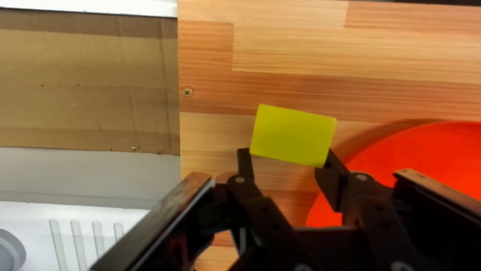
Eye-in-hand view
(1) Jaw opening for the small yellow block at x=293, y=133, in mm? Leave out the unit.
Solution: 29
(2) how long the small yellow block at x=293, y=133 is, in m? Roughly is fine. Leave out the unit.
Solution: 0.04
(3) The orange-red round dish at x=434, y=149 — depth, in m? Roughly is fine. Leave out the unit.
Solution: 0.21
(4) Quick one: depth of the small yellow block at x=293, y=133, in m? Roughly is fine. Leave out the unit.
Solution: 0.15
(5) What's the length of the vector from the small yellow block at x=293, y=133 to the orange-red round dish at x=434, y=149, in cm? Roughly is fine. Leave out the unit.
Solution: 13
